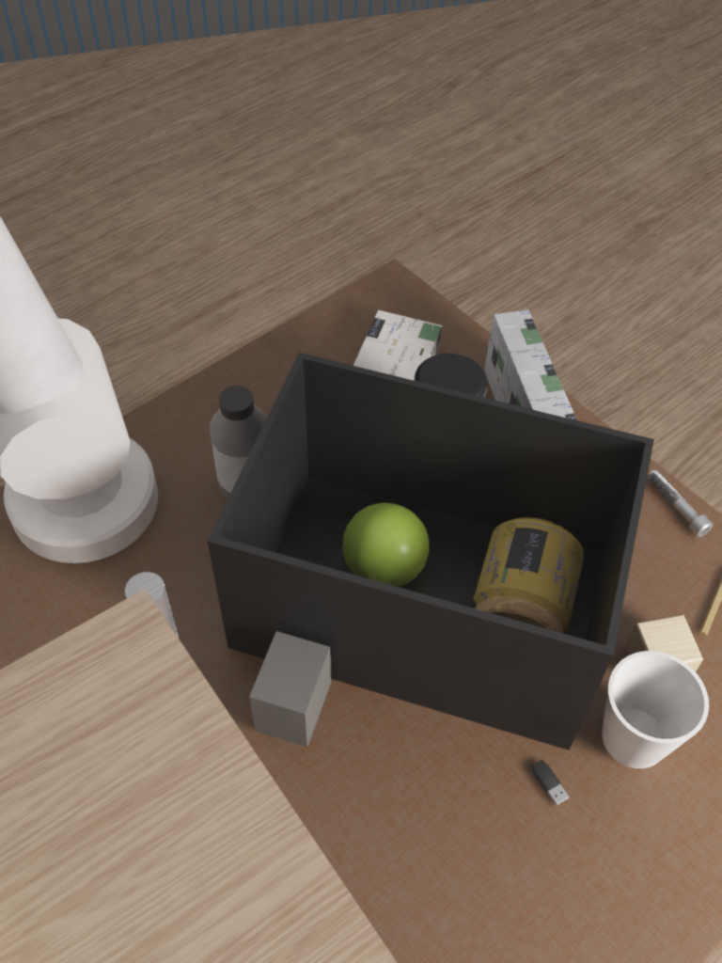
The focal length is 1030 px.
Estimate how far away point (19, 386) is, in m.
0.78
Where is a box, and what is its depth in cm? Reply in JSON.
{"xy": [398, 344], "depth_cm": 107.3}
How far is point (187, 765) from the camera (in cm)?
41.9
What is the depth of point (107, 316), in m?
2.33
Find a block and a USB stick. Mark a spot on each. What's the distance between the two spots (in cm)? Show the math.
Block: at (290, 688), depth ≈ 79.8 cm
USB stick: at (549, 781), depth ≈ 81.7 cm
Offset in the image plane ≈ 21.9 cm
Depth offset = 81.7 − 79.8 = 1.9 cm
Total distance = √(offset in the image plane² + depth offset²) = √(21.9² + 1.9²) = 22.0 cm
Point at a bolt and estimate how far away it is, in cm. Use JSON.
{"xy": [682, 505], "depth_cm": 97.1}
